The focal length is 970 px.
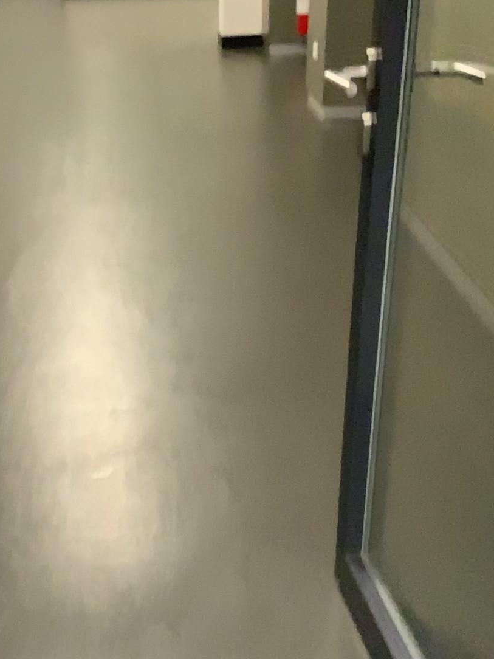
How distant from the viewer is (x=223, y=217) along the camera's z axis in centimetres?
417

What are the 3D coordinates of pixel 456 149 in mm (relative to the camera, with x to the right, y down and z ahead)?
(691, -594, 3326)

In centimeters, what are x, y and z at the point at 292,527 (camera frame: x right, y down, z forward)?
(10, 45, 223)

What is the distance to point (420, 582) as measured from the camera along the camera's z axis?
6.75 ft

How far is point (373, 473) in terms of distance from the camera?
1857 mm

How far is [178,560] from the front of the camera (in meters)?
2.12

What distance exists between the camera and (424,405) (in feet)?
6.47

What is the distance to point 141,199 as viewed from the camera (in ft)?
14.4

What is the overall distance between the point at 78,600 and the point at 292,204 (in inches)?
104

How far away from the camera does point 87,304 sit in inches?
132

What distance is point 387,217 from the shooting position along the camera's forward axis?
5.58 ft

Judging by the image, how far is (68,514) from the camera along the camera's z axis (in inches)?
89.7

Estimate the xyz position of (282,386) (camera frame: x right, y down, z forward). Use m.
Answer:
(0.10, 0.17, 2.83)

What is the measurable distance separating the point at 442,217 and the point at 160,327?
1021 mm
